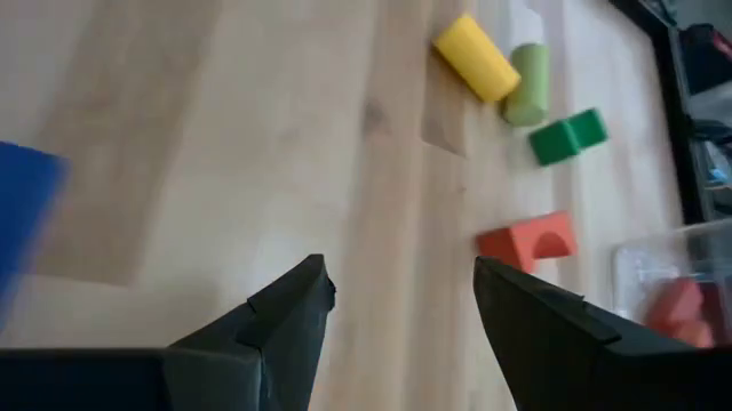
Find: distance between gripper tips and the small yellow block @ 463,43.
7.7 in from the fingertips.
